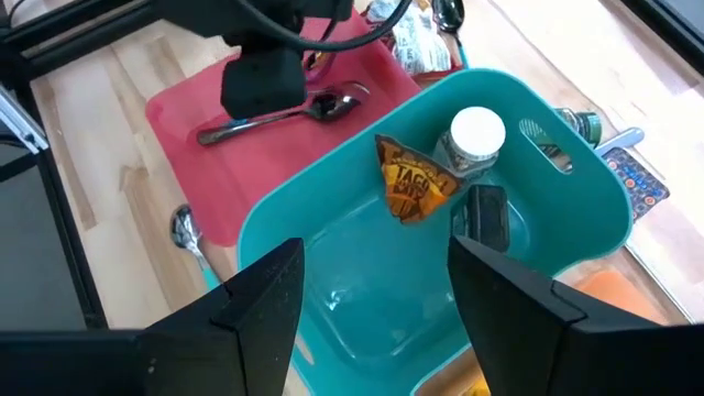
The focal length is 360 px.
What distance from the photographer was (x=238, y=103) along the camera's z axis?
25.6 cm

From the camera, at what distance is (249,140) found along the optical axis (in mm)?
428

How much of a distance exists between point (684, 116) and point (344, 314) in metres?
0.443

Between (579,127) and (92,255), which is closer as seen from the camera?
(579,127)

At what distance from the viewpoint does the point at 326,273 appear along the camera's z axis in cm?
37.3

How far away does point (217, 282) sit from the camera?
0.374m

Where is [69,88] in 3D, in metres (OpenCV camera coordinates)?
(-0.372, -0.142, 0.469)

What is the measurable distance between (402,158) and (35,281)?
1.516m

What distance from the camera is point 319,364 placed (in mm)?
274

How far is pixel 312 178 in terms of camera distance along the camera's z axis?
297mm

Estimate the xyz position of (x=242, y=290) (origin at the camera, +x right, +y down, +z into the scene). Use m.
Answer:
(-0.021, 0.019, 0.071)

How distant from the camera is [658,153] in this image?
15.49 inches

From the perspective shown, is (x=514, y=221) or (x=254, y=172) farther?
(x=254, y=172)

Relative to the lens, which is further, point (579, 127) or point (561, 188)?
point (579, 127)

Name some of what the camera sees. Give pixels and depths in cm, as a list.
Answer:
- snack packet [409, 180]: 32.7 cm

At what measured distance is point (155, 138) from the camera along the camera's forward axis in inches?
17.26

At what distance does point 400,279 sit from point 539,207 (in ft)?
0.511

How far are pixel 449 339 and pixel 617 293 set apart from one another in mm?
149
